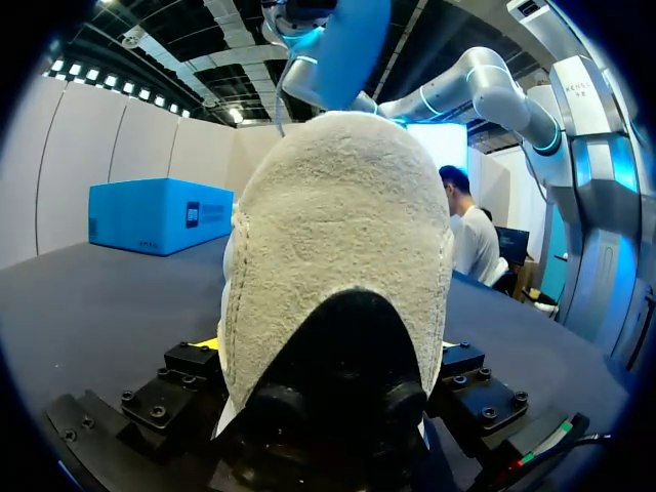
Taking the spot at pixel 478,381 as the closer one, how much farther is the spot at pixel 255,84? Reply in plain English.
About 3.57 metres.
In this photo, does the spot at pixel 237,177 lie less than 1 metre from the point the shot was taken from?
No
Camera-to-spot at pixel 435,140 range? Reply in plain English.
I'd estimate 1.55 metres.
Check whether the distance from the camera to the spot at pixel 263,180 is below 0.1 metres.
Yes
how far away is the spot at pixel 242,141 from the camera in this shot
Reply in plain English.
Approximately 2.39 metres.
Compute the depth of the spot at pixel 157,365 in camera coordinates. Reply in plain English.
Around 0.09 metres.
